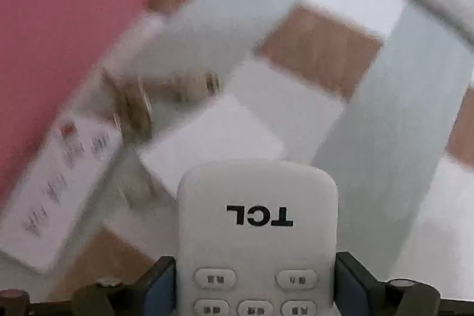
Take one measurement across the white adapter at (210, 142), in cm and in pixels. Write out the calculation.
Physical size ≈ 6.2 cm
Endpoints: (143, 166), (265, 123)
Size in pixels = √((265 − 143)² + (166 − 123)²) = 129 px
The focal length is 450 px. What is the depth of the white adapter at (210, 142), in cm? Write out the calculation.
Depth = focal length × physical size / size in pixels = 450 × 6.2 / 129 = 21.6 cm
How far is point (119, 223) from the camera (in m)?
0.21
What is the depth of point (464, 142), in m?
0.25
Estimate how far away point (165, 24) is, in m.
0.28
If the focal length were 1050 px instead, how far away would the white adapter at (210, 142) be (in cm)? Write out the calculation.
Depth = focal length × physical size / size in pixels = 1050 × 6.2 / 129 = 50.5 cm
